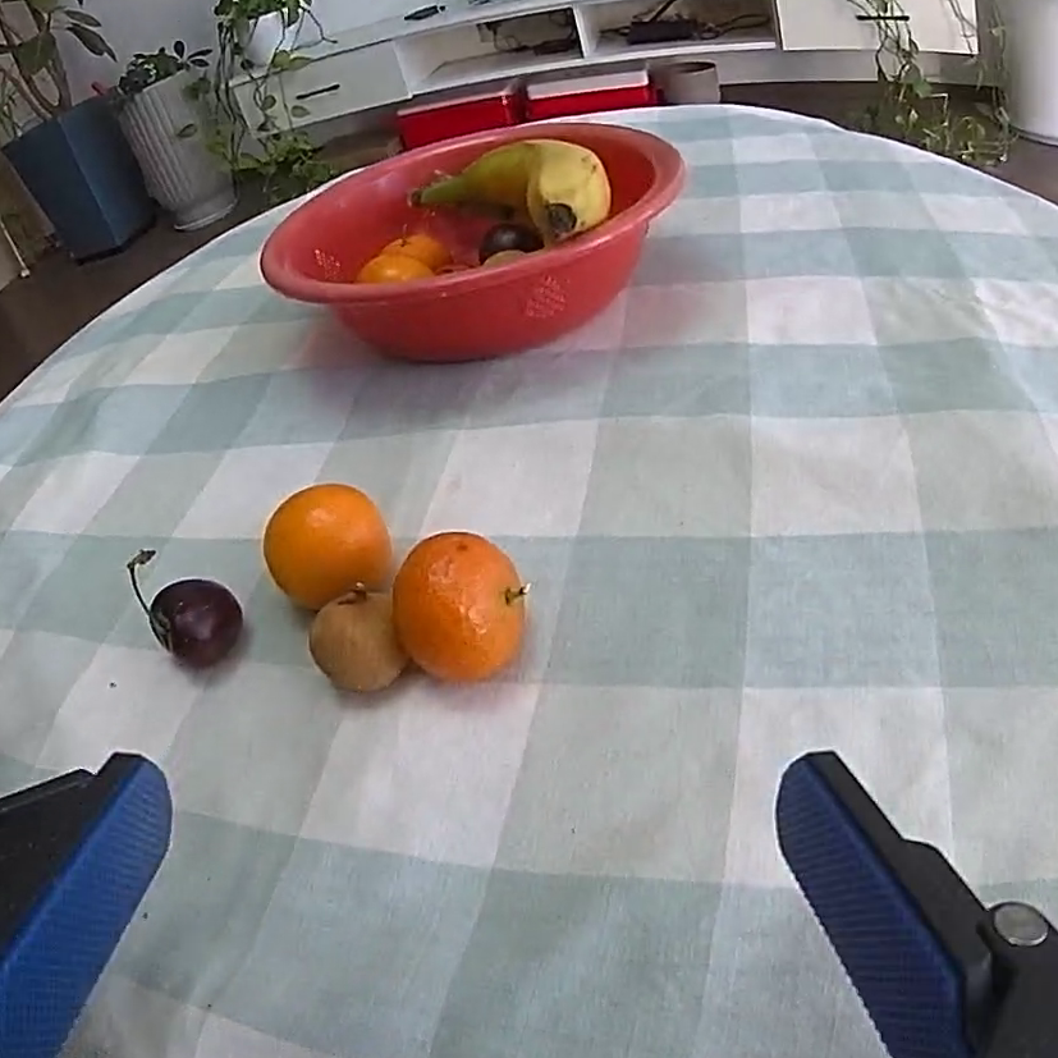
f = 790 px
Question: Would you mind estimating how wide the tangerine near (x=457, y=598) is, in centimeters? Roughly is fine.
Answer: 3

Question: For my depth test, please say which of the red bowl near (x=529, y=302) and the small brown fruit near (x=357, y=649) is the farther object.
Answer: red bowl

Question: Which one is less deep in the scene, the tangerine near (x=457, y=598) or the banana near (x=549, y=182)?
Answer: tangerine

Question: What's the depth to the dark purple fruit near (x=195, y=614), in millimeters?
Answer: 231

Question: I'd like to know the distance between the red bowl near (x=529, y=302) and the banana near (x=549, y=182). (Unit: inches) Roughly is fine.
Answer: 2

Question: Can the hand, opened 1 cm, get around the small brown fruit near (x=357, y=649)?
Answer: No.

